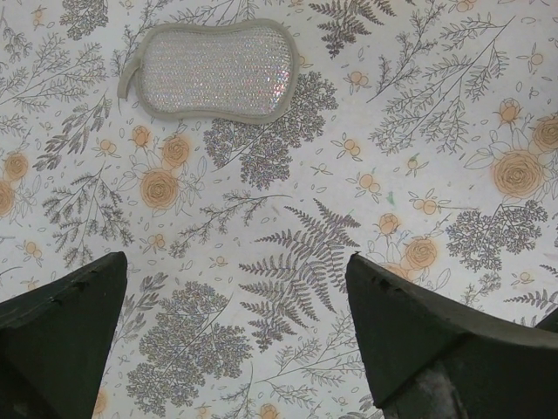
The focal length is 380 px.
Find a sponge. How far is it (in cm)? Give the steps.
Location: (216, 68)
Edge pixels: (128, 62), (298, 74)
Span in the image = sqrt((298 - 128)^2 + (74 - 62)^2) = 170 px
Physical span: about 15.8 cm
Distance = focal length * physical span / span in the image = 380 * 15.8 / 170 = 35.3 cm
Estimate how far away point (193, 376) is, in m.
0.381
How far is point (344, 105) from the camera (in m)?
0.342
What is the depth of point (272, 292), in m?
0.363
